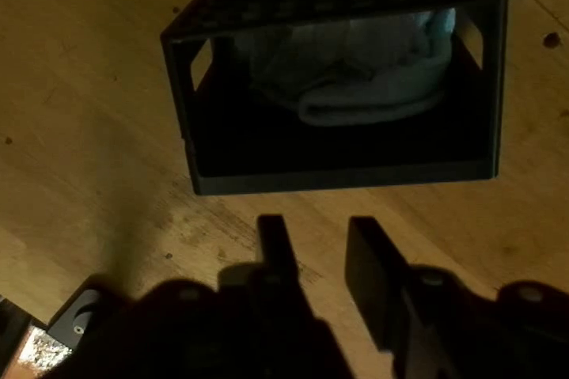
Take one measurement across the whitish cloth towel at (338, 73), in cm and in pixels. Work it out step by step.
True size ~ 9.9 cm
Edges: (252, 83), (449, 62)
Apparent size = sqrt((449 - 252)**2 + (83 - 62)**2) = 198 px
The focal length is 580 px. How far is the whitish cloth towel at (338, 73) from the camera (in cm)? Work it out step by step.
Distance from the camera = focal length * true size / apparent size = 580 * 9.9 / 198 = 29.0 cm
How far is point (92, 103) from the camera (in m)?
0.41
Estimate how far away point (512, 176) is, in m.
0.38
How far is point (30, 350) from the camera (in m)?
1.05
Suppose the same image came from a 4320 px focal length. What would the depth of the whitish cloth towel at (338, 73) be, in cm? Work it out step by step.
Distance from the camera = focal length * true size / apparent size = 4320 * 9.9 / 198 = 216.0 cm
